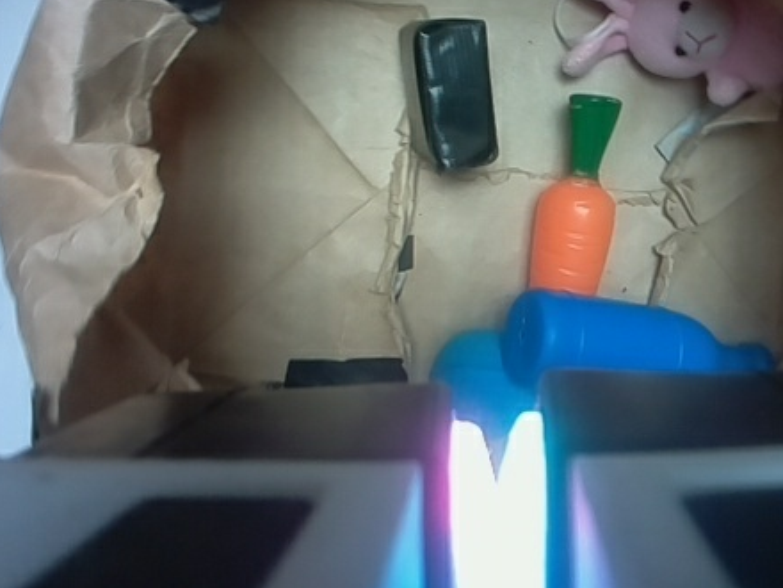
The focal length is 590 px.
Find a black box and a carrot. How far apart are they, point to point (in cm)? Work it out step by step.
Black box: pixel (454, 95), depth: about 20.9 cm
Carrot: pixel (566, 225), depth: about 22.3 cm
Offset in the image plane: about 6.3 cm
Depth offset = 22.3 - 20.9 = 1.4 cm
Distance = sqrt(offset in the image plane^2 + depth offset^2) = sqrt(6.3^2 + 1.4^2) = 6.5 cm
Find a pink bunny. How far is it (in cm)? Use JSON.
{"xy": [691, 27], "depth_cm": 21.3}
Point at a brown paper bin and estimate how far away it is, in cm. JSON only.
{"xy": [75, 102], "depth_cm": 12.2}
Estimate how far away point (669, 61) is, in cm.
22.1
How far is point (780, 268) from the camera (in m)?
0.249
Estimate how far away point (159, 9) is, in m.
0.131
